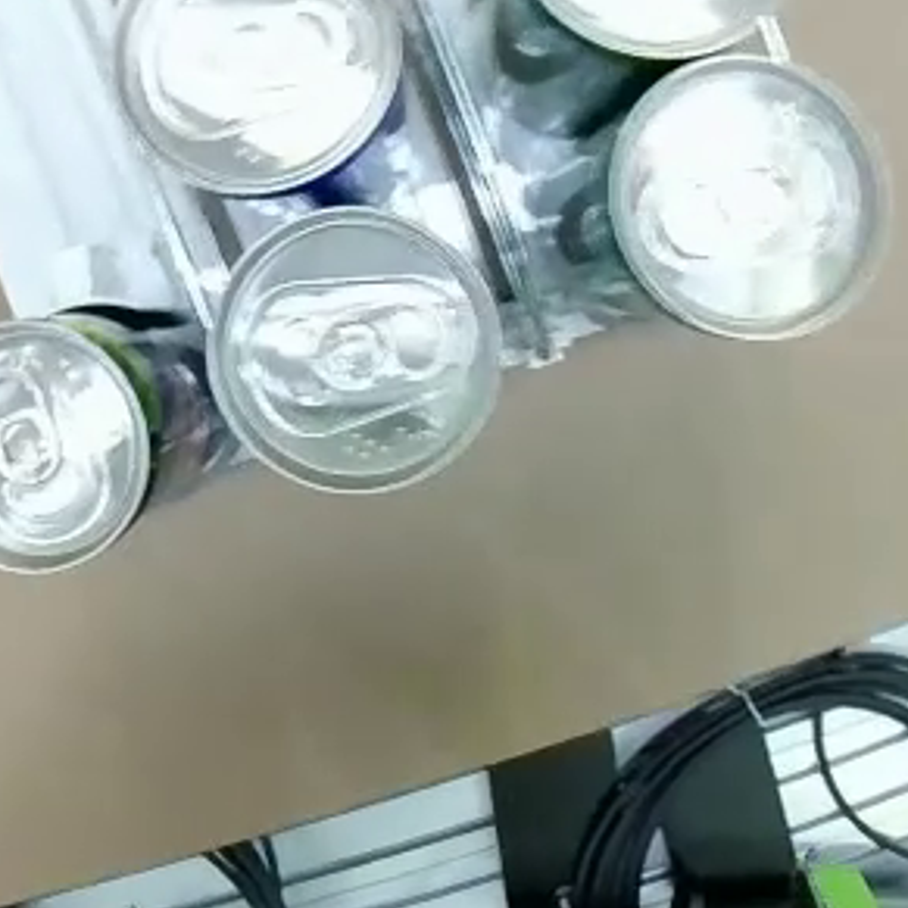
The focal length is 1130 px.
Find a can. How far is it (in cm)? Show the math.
Pixel: (357, 329)
Edges: (210, 351), (500, 351)
Span in the image = 500 - 210 = 290 px
Real span ≈ 5.1 cm
Distance = focal length · real span / span in the image = 1130 · 5.1 / 290 = 19.9 cm
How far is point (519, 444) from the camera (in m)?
0.342
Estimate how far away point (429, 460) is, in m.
0.201
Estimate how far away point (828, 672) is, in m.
0.503
